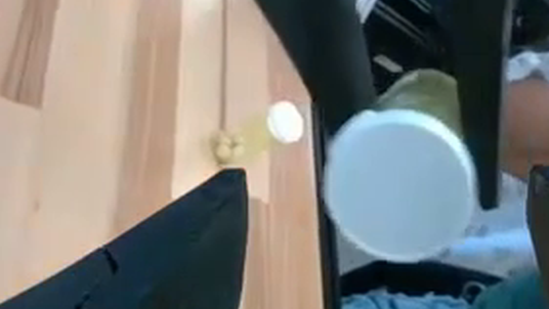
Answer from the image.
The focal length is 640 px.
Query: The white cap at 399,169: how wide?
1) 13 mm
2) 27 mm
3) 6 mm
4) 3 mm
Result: 2)
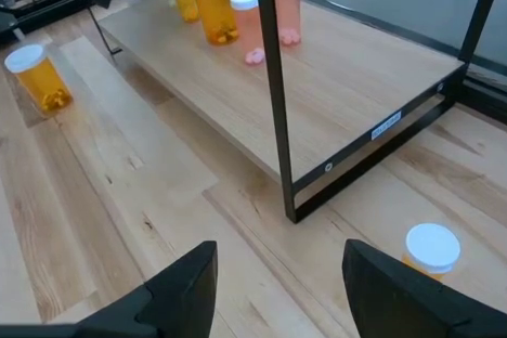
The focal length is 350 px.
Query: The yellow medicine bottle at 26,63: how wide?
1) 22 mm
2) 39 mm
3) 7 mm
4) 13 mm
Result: 2)
